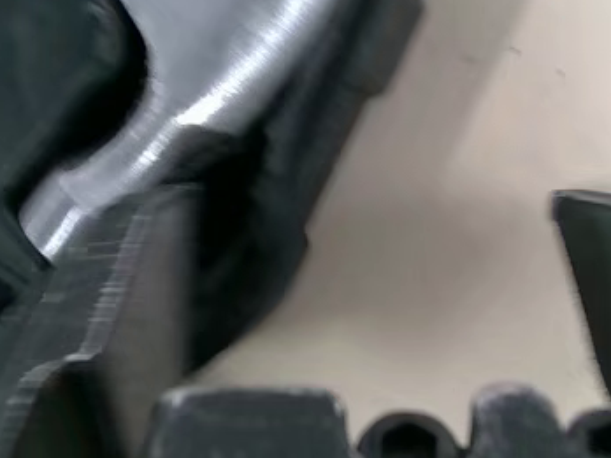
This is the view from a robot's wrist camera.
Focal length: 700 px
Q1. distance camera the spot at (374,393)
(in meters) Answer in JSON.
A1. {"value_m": 0.121}

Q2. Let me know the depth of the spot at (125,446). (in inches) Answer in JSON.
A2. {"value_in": 2.7}

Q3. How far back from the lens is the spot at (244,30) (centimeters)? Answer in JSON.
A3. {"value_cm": 9.9}

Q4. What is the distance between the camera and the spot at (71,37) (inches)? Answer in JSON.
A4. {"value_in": 4.3}

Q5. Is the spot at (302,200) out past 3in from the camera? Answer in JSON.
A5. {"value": true}

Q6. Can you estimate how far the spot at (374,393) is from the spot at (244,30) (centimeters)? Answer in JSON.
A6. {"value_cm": 6.5}

